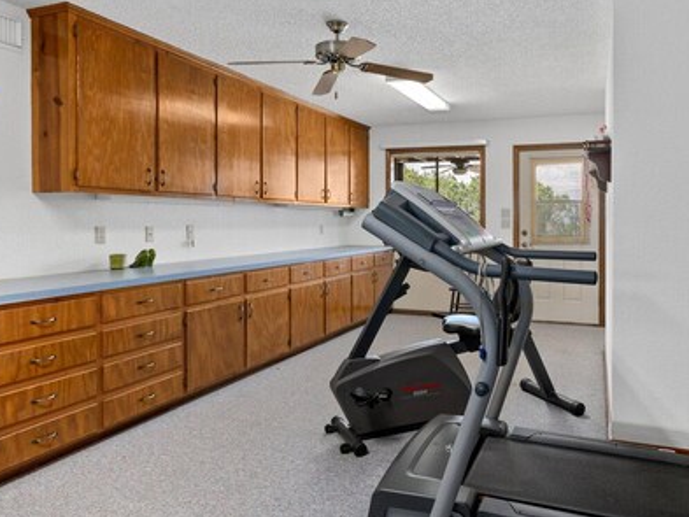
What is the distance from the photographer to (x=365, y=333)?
3.16 meters

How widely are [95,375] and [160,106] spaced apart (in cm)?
184

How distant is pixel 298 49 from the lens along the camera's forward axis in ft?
12.4

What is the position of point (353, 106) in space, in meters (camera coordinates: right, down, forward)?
(0.12, -1.66, 5.57)

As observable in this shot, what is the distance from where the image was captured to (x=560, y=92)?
15.3 ft

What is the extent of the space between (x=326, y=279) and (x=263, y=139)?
1.50m

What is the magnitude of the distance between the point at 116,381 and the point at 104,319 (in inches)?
14.5

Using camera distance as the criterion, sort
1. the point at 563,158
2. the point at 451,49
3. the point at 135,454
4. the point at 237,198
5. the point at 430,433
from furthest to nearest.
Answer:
1. the point at 563,158
2. the point at 237,198
3. the point at 451,49
4. the point at 135,454
5. the point at 430,433

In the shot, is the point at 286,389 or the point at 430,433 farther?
the point at 286,389

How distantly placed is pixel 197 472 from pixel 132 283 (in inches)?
46.2

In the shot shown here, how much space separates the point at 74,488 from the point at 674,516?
2570 millimetres

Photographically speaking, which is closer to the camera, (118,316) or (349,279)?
(118,316)

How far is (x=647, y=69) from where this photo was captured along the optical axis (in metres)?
2.43

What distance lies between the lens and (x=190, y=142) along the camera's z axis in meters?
4.06

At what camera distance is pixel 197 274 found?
374cm

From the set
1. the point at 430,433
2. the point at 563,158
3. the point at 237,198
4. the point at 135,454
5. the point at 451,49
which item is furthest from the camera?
the point at 563,158

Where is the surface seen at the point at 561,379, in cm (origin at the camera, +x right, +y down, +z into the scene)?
(170, 94, 388)

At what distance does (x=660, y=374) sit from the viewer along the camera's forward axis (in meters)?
2.51

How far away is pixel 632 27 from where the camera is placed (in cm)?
247

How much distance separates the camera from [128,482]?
2701 mm

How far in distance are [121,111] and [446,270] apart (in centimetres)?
259

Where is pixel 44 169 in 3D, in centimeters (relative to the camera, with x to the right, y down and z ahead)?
(-175, -55, 337)

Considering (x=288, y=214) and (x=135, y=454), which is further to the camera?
(x=288, y=214)
